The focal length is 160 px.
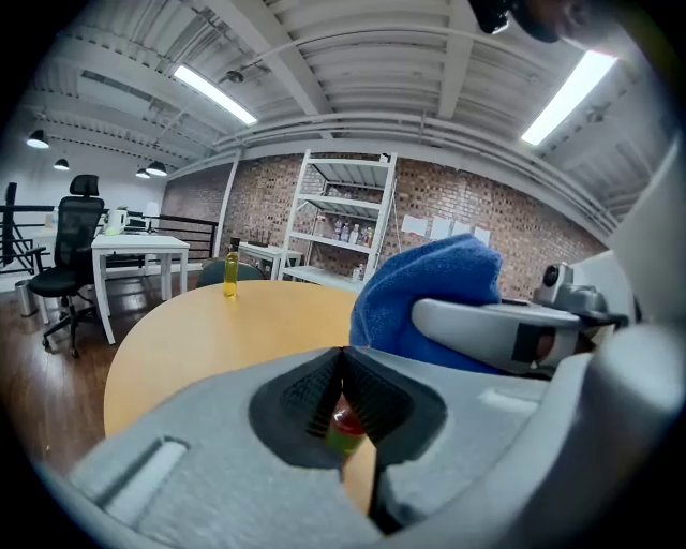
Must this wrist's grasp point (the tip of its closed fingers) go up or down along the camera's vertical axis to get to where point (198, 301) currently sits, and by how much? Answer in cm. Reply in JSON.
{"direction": "down", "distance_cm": 4.4}

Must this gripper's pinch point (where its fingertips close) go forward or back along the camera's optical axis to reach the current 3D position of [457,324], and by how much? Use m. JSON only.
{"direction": "back", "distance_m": 0.036}

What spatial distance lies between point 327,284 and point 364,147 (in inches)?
79.95

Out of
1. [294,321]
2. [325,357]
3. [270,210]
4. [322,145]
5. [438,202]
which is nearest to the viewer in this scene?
[325,357]

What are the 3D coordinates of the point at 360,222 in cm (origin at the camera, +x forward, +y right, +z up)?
(211.9, 25.5, 65.1)

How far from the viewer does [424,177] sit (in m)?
1.81

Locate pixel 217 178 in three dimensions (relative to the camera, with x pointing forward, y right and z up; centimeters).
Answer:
(291.9, -292.2, 216.2)

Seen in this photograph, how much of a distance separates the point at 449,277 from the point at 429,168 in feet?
7.96

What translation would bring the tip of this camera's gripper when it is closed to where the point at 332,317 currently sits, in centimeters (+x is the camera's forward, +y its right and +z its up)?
(45.1, -4.0, -11.5)

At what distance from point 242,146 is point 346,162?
2835 millimetres

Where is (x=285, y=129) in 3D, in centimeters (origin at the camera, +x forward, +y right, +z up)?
(196.0, -87.3, 220.6)

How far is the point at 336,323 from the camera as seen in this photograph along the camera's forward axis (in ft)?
1.72

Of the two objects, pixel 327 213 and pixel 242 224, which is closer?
pixel 327 213

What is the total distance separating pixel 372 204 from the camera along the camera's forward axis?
56.63 inches

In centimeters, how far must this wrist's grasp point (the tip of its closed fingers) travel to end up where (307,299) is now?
58.8

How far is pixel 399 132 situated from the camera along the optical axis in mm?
1582

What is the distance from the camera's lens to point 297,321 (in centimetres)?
47.6

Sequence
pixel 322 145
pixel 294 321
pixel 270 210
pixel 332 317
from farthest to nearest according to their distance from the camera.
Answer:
pixel 270 210 > pixel 322 145 > pixel 332 317 > pixel 294 321

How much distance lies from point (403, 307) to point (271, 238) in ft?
9.22

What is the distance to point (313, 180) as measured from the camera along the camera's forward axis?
229.1 cm

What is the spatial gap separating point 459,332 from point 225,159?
461.2cm

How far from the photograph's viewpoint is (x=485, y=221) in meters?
1.63

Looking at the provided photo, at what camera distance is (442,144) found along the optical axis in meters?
1.64

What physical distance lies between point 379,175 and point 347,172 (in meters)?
0.39

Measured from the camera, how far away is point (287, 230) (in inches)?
67.54

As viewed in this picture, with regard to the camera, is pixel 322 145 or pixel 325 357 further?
pixel 322 145

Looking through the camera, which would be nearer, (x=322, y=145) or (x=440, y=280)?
(x=440, y=280)
